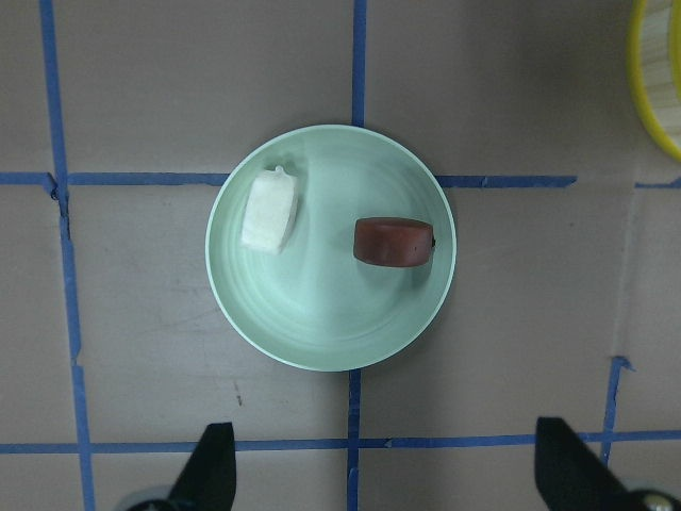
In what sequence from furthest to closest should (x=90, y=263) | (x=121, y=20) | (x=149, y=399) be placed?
(x=149, y=399)
(x=90, y=263)
(x=121, y=20)

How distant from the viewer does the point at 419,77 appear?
1.301ft

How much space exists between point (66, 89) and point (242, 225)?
17.8 centimetres

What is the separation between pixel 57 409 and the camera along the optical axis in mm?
436

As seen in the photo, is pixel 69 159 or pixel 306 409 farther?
pixel 306 409

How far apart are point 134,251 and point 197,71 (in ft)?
0.509

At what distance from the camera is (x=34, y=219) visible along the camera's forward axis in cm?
40.3

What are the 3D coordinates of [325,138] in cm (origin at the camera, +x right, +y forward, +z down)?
(-1.4, 38.3, -9.2)

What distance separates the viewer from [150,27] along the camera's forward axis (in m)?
0.379

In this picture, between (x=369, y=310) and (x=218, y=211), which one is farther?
(x=369, y=310)

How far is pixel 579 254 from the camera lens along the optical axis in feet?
1.416

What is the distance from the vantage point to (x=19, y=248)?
407 millimetres

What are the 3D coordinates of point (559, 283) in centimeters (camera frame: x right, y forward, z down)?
(19.1, 43.6, 2.3)

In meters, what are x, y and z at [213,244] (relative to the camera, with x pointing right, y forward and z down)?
(-0.103, 0.391, -0.010)

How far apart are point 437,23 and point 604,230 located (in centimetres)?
22.5

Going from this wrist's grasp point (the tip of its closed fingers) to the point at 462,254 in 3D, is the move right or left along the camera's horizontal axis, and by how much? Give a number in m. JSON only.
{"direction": "right", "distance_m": 0.090}

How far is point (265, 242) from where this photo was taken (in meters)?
0.366

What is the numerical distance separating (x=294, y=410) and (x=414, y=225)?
0.202m

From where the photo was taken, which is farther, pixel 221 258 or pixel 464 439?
pixel 464 439

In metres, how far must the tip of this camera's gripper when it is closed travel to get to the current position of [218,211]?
0.266

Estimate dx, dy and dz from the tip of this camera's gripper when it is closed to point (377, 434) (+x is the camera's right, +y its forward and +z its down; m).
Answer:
(0.019, 0.296, 0.107)

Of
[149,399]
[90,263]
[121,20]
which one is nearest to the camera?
[121,20]

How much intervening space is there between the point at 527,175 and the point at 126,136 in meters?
0.330

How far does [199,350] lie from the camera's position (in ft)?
1.417

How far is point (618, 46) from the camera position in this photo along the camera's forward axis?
399 mm

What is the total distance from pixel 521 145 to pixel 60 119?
1.224ft

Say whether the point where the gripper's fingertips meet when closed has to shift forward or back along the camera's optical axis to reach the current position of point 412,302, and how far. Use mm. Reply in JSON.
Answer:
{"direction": "forward", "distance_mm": 262}
